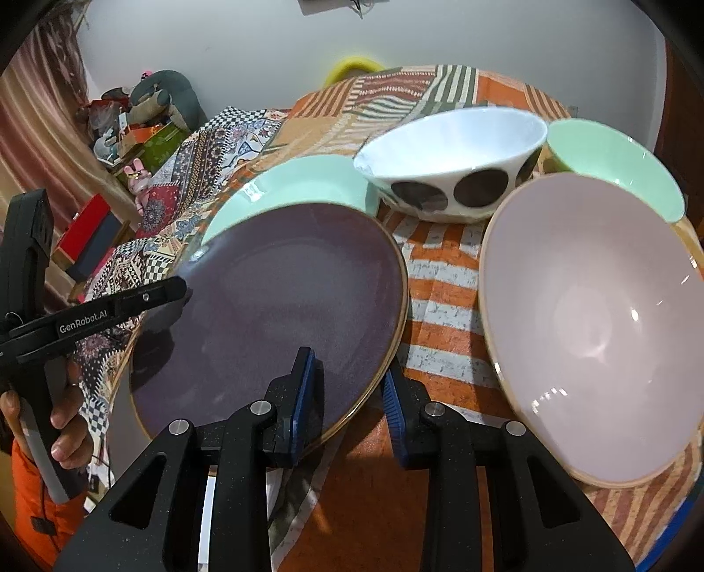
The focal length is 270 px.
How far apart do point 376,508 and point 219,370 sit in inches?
4.55

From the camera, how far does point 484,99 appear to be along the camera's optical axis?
0.364 meters

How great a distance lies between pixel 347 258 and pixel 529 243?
0.334ft

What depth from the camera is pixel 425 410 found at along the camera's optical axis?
2.97 inches

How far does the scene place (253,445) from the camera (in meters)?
0.061

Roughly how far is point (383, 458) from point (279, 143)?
55.4 cm

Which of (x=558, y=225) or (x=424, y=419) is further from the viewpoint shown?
(x=558, y=225)

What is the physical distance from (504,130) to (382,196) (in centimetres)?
11.9

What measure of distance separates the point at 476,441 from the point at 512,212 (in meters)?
0.101

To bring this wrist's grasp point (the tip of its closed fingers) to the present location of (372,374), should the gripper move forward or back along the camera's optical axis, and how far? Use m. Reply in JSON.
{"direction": "back", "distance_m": 0.023}

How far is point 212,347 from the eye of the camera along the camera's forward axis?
0.158m

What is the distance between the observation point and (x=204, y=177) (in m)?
0.692

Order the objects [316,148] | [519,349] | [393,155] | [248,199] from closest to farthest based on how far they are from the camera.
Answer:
1. [519,349]
2. [393,155]
3. [248,199]
4. [316,148]

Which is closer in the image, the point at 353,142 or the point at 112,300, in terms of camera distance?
the point at 112,300

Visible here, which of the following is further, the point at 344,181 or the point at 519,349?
the point at 344,181

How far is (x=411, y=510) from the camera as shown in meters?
0.093

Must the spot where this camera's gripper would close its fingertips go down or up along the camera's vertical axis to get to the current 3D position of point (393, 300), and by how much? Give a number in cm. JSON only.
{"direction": "up", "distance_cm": 3.3}

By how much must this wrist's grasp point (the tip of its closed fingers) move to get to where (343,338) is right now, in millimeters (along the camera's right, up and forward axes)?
(-2, 14, 0)

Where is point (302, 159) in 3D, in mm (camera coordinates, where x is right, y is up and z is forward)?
(-47, 150, 278)

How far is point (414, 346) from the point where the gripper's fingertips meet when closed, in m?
0.035

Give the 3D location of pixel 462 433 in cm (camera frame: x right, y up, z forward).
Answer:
(3.3, -4.0, 6.4)

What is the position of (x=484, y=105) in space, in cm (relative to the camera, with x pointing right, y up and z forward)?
(23.3, 31.2, 33.0)

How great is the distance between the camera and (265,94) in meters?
1.144

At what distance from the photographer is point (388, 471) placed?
10.6cm

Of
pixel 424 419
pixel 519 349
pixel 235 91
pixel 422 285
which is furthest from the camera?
pixel 235 91

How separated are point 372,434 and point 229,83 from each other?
166.5 cm

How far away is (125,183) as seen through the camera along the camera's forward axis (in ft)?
3.564
